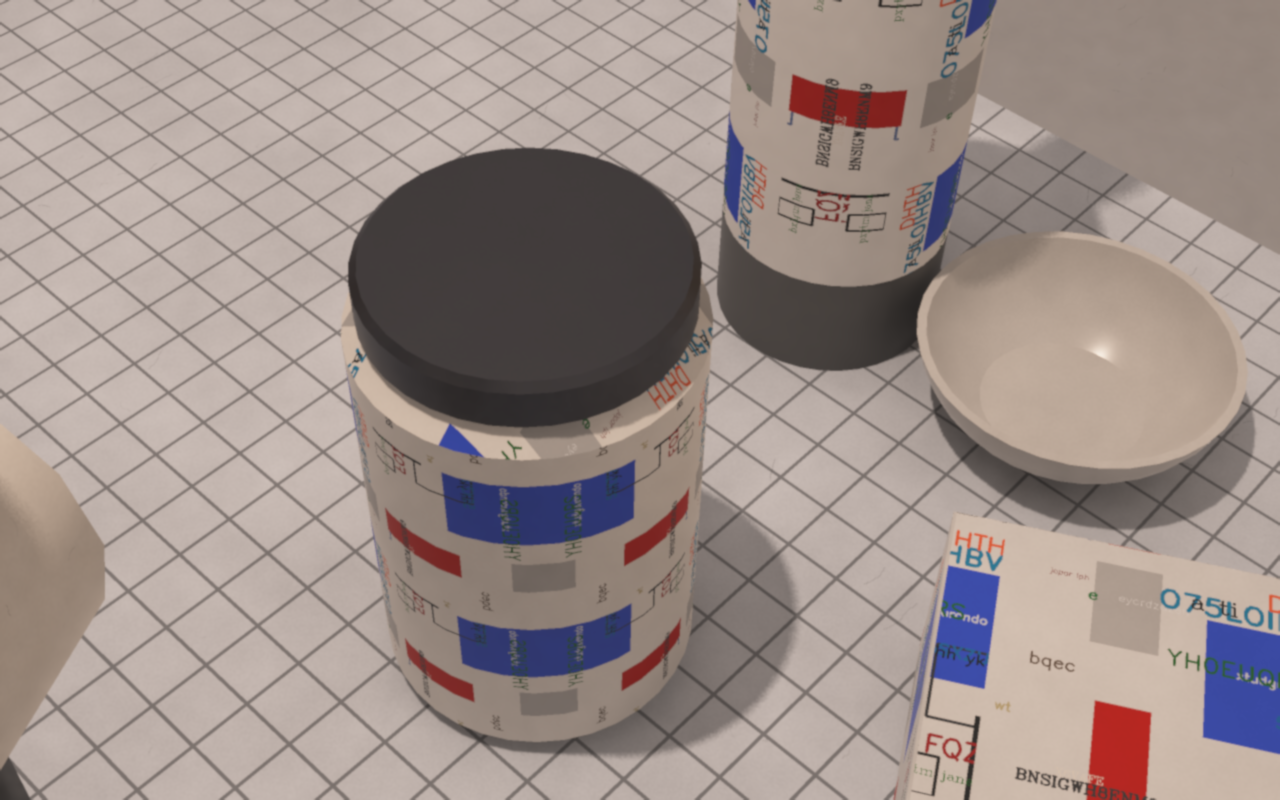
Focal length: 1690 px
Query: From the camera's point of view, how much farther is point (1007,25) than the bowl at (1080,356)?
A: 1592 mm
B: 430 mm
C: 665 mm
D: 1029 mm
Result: A
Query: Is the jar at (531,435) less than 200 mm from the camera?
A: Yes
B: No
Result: B
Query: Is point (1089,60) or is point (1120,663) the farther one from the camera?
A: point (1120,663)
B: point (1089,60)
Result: B
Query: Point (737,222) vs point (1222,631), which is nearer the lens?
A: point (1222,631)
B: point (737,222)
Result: A
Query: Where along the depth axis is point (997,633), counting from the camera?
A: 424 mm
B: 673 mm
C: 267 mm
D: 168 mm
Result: A
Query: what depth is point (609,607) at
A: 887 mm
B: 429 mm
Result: B
